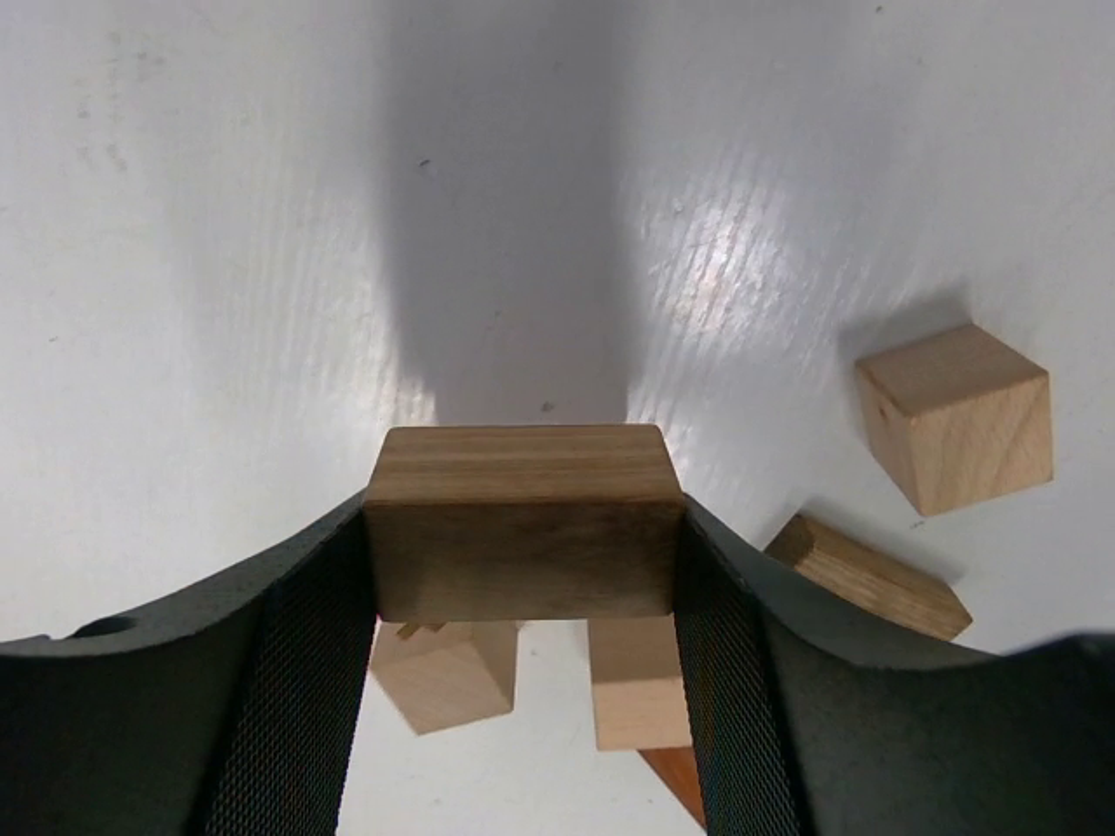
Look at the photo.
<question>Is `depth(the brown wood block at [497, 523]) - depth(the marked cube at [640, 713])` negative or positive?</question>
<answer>Negative</answer>
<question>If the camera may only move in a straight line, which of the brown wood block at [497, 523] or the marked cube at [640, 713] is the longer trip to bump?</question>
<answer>The marked cube</answer>
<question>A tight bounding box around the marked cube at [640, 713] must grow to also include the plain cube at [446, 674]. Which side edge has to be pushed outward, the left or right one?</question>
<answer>Left</answer>
